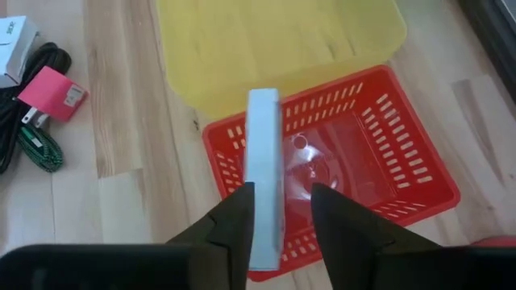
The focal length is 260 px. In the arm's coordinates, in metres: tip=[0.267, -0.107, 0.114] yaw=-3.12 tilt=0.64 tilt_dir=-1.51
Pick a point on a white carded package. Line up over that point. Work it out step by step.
White carded package: at (264, 174)
Going straight down, the gripper lands at: (284, 191)
Gap right in the image ≈ -0.009 m
Gap up in the image ≈ 0.007 m
Image right, in the arm's axes = (cos(yaw), sin(yaw)) = (cos(-3.12), sin(-3.12)) = (-1.000, -0.022)
Image up, in the arm's axes = (-sin(yaw), cos(yaw)) = (0.022, -1.000)
Move = gap right · image right + gap up · image up = -0.009 · (-1.000, -0.022) + 0.007 · (0.022, -1.000) = (0.009, -0.007) m
New position = tip + move = (0.267, -0.107) + (0.009, -0.007) = (0.276, -0.114) m
Distance to move = √(0.009² + (-0.007)²) = 0.011 m
Lined up before moving (within 0.02 m)? 0.011 < 0.02, so yes
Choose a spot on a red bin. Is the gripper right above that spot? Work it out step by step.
Red bin: at (339, 177)
Going straight down, the gripper lands at: (284, 191)
Gap right in the image ≈ 0.056 m
Gap up in the image ≈ 0.026 m
Image right, in the arm's axes = (cos(yaw), sin(yaw)) = (cos(-3.12), sin(-3.12)) = (-1.000, -0.022)
Image up, in the arm's axes = (-sin(yaw), cos(yaw)) = (0.022, -1.000)
Move = gap right · image right + gap up · image up = 0.056 · (-1.000, -0.022) + 0.026 · (0.022, -1.000) = (-0.055, -0.027) m
New position = tip + move = (0.267, -0.107) + (-0.055, -0.027) = (0.212, -0.134) m
Distance to move = √((-0.055)² + (-0.027)²) = 0.061 m
Lined up (within 0.02 m)? 0.061 ≥ 0.02, so no
